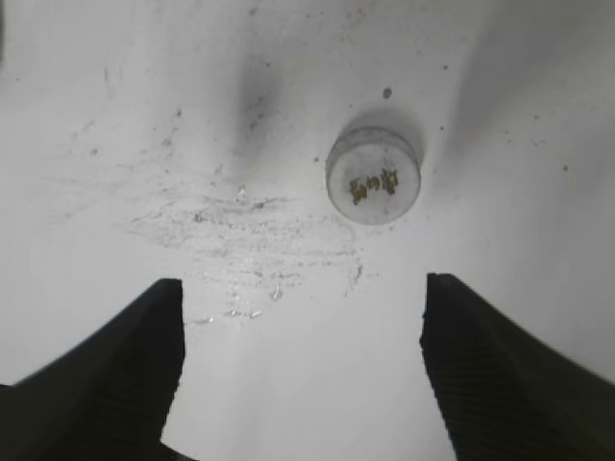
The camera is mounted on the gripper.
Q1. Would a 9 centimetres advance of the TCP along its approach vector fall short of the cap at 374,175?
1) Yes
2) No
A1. 2)

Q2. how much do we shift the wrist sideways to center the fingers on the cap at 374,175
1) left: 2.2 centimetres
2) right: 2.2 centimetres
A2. 2)

